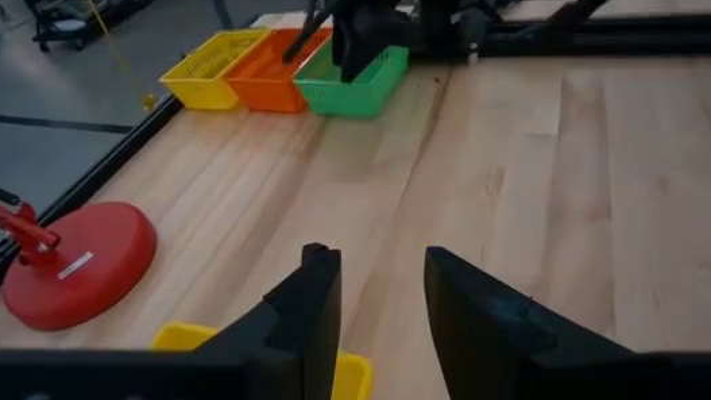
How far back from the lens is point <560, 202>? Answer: About 42.0 cm.
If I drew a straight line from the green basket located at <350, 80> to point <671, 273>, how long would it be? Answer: Estimated: 34.4 cm.
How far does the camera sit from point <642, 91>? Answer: The depth is 52.4 cm.
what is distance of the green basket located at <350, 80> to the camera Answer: Looks like 47.5 cm.
